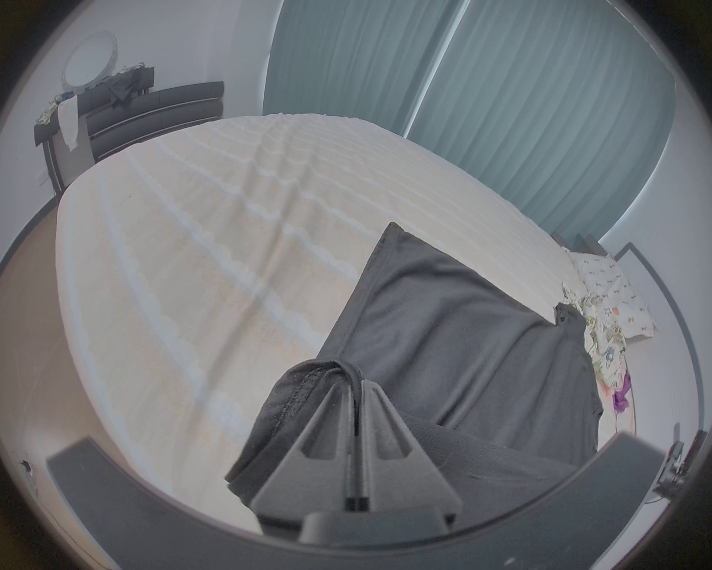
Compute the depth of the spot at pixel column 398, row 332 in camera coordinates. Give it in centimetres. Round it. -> Roughly 15 cm.
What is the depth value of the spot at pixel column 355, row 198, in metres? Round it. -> Close to 0.29 m.
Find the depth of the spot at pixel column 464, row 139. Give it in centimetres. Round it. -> Looks like 105 cm.
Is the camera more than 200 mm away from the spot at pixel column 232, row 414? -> no
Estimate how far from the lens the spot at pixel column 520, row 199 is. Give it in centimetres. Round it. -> I'd estimate 110 cm.
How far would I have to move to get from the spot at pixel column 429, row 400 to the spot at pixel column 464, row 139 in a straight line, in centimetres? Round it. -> Approximately 162 cm.
